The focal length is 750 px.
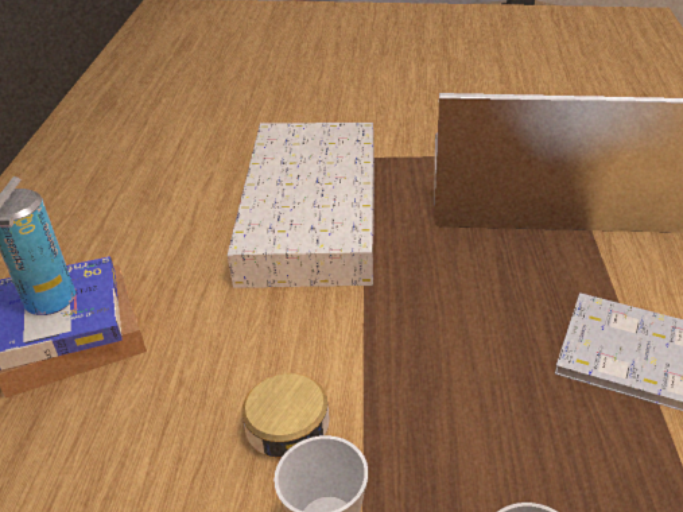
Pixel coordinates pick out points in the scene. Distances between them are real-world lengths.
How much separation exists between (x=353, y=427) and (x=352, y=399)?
0.037 meters

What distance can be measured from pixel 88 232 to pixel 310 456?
0.531m

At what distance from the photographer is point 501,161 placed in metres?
0.913

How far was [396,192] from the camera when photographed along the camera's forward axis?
42.98 inches

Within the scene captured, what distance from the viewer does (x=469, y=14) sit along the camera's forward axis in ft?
5.261

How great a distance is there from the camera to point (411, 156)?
116.4cm

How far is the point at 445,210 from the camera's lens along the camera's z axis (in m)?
0.994

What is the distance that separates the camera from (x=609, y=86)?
1.321 m

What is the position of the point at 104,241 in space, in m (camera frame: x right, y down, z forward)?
(-0.314, -0.020, 1.035)

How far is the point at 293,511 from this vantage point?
62.1 cm

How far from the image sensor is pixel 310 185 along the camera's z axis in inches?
40.09

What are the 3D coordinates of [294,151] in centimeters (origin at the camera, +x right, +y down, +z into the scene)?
(-6.7, -15.1, 108.7)

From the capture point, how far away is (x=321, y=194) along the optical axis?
1.000 meters

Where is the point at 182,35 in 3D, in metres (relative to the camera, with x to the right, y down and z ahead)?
(-0.323, -0.452, 1.556)
